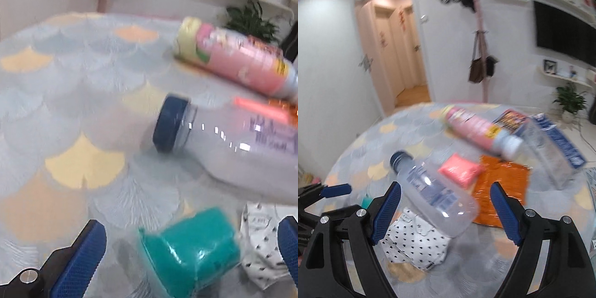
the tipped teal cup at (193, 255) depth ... 122 mm.
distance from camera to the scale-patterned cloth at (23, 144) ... 184 mm.
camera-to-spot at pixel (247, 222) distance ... 170 mm.
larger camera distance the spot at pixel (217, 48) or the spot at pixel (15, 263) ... The spot at pixel (217, 48).
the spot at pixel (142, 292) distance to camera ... 134 mm.
